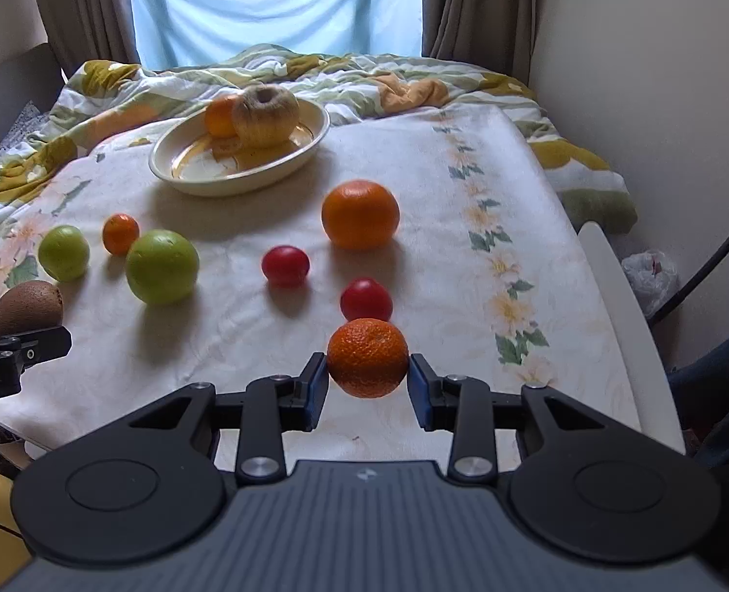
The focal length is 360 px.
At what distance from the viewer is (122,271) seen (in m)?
0.258

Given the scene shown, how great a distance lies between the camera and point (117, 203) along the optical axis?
31.8cm

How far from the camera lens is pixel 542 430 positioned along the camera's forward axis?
67mm

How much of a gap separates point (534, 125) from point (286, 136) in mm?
695

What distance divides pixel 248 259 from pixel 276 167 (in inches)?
3.38

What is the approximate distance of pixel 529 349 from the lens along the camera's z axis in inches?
8.41

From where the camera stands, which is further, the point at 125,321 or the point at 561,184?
the point at 561,184

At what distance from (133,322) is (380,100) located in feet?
2.545

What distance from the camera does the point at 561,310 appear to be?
227 millimetres

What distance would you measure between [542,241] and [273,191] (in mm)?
239

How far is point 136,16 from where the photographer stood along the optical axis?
992 mm

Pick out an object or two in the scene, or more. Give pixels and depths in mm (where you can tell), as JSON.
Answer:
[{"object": "red plum", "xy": [366, 298], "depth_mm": 215}, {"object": "rumpled flowered quilt", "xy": [116, 89], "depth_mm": 792}, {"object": "rough-skinned mandarin", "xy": [368, 358], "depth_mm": 130}, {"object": "large orange", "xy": [360, 214], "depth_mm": 243}, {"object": "curtained window", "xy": [273, 11]}]

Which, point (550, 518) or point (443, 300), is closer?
point (550, 518)

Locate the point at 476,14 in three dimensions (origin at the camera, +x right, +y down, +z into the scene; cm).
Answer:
(43.3, -107.4, 103.2)

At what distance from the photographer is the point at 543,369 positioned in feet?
0.667

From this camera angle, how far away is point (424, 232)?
28.2 cm

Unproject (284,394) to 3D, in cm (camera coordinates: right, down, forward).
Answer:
(-2.3, 2.8, 9.9)

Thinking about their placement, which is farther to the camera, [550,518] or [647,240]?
[647,240]
